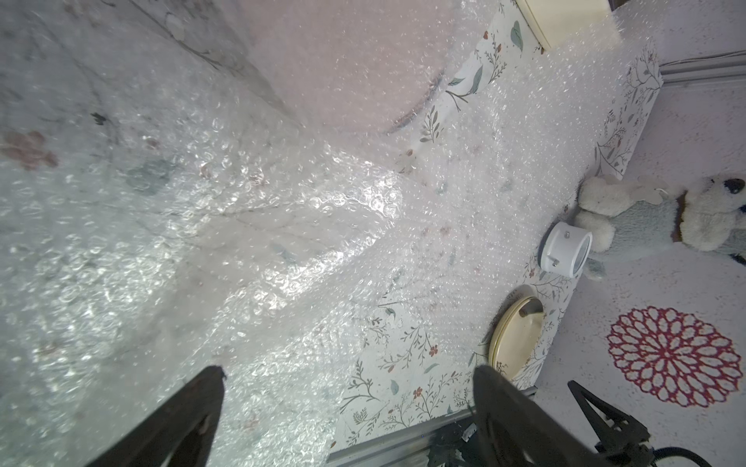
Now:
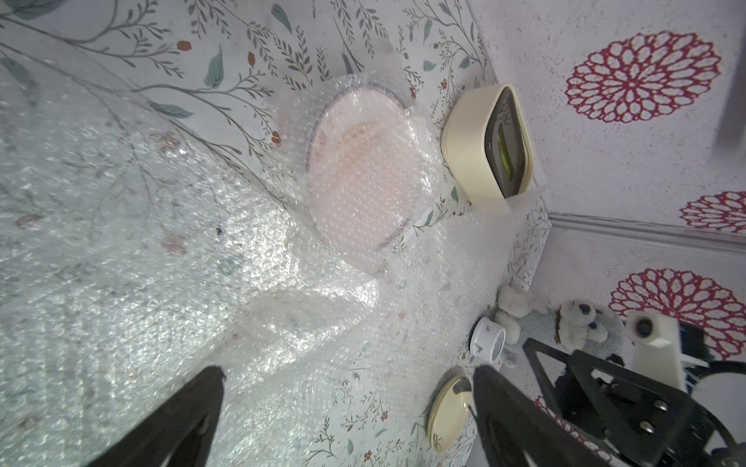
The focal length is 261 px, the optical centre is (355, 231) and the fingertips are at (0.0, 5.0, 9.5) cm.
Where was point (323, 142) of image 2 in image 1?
out of view
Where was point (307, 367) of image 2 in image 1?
[314, 311]
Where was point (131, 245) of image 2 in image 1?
out of view
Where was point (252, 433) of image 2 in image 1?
[259, 392]
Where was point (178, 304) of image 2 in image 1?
[71, 246]
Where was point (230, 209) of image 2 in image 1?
[105, 74]
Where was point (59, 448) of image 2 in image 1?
out of view
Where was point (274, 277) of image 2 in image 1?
[228, 191]
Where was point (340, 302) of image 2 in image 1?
[341, 217]
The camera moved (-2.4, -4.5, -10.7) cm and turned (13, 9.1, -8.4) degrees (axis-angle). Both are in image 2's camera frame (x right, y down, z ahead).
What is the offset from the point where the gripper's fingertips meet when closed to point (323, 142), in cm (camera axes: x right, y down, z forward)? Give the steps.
Match in image 1: out of view, so can't triangulate
Estimated depth ≈ 27.1 cm
Right of the camera ≈ -3.3 cm
Down from the camera ≈ -8.6 cm
From the fingertips = (right, down, depth) - fingertips = (-3.3, -8.6, 27.1) - (0.0, 5.0, 9.5) = (-3.3, -13.6, 17.6) cm
Between the fingers? no
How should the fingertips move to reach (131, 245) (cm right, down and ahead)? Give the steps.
Match in image 1: out of view, so can't triangulate
Estimated depth ≈ 19.4 cm
Right of the camera = (x - centre x) × depth / focal length = (131 - 355) × 19.4 / 261 = -16.6 cm
Down from the camera = (y - centre y) × depth / focal length = (245 - 231) × 19.4 / 261 = 1.0 cm
From the fingertips = (right, down, depth) - fingertips = (-16.6, 1.0, 19.4) - (0.0, 5.0, 9.5) = (-16.6, -4.0, 9.9) cm
Between the fingers? no
